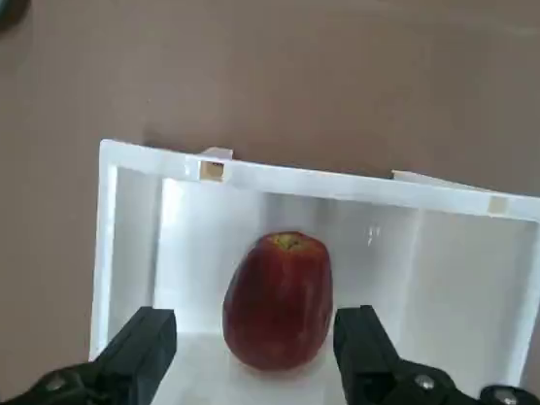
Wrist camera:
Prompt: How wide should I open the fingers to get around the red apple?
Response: 68 mm.

